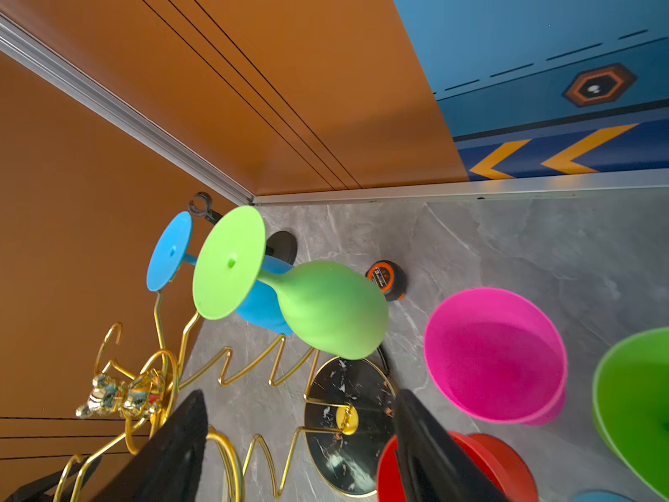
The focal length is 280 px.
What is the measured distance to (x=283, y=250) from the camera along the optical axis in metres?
0.61

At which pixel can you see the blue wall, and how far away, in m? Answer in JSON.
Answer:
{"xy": [538, 38], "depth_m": 0.270}

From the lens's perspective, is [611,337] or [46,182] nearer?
[611,337]

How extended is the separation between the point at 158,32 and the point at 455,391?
1.770 ft

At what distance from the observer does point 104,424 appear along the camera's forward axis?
0.62 meters

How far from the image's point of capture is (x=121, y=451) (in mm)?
654

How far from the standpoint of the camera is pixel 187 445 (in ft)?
0.23

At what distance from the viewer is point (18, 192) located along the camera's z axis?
47.3 cm

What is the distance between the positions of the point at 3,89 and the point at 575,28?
0.84 m

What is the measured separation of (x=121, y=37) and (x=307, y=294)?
492mm

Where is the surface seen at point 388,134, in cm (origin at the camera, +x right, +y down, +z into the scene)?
(7.7, -16.3, 43.0)

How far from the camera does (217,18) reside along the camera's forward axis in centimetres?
32.8

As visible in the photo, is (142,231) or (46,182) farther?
(142,231)

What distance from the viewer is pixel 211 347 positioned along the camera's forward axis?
2.159 feet

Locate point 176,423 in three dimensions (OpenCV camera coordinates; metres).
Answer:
(-0.043, 0.043, 0.072)

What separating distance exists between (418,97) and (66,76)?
66.9 cm

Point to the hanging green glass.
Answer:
(321, 308)

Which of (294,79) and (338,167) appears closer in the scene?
(294,79)

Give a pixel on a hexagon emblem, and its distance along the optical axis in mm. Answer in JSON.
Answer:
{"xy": [599, 84], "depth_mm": 292}

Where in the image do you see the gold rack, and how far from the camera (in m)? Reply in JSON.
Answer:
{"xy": [338, 392], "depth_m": 0.416}

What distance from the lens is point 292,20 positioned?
30.7cm
